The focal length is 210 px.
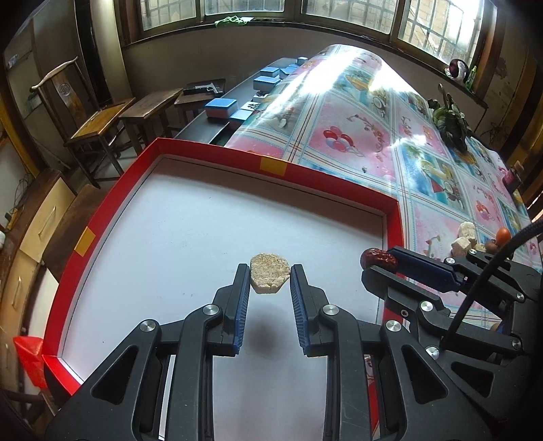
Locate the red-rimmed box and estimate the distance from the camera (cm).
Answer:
(326, 181), 18.6 cm

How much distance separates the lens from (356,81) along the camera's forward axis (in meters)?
0.304

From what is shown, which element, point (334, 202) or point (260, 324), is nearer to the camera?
point (260, 324)

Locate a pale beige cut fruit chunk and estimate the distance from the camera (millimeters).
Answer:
(269, 273), 118 millimeters

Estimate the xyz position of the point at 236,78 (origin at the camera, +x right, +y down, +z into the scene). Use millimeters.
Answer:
(-220, -954, 1141)

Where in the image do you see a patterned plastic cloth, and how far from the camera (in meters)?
(373, 119), 0.286 meters

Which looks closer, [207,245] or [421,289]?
[421,289]

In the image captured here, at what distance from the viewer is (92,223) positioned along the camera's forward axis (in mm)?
138

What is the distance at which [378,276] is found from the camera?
108 millimetres

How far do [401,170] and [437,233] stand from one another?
0.105 meters

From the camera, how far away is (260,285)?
112mm

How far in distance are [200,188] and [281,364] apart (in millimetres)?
169

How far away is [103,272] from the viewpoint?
140 mm

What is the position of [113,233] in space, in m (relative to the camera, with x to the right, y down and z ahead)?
(-0.150, 0.011, 0.161)

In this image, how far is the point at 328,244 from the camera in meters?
0.175

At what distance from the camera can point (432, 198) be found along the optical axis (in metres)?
0.224

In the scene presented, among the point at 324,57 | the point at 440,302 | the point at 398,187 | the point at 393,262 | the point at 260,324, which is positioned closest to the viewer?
the point at 440,302

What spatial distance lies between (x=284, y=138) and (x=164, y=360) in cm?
24.3

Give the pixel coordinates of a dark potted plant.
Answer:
[450,120]

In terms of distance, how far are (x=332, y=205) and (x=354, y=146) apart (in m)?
0.123

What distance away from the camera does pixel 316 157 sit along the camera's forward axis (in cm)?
24.0
